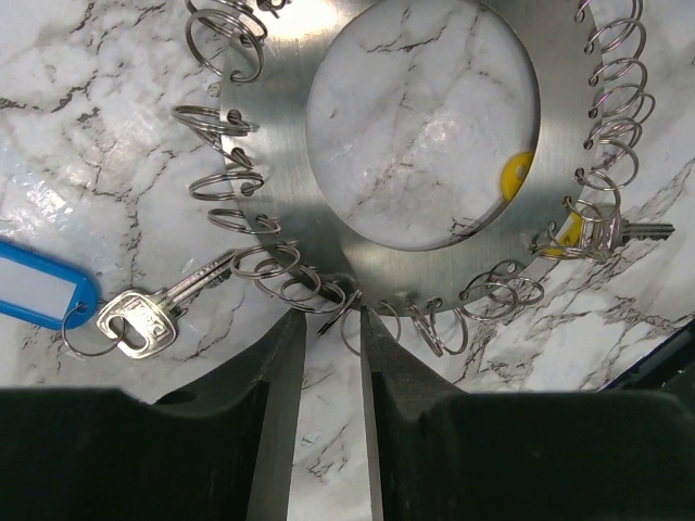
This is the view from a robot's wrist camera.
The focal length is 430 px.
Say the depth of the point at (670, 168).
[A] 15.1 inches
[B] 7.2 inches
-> B
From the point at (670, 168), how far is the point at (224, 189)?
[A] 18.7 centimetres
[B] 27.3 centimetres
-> A
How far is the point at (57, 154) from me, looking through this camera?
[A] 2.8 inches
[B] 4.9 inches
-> B
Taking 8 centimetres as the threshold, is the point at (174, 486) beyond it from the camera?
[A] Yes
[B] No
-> B
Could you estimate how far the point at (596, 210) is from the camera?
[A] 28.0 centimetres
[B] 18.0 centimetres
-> B
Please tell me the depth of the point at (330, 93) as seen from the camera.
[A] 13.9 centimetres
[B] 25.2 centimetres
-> A
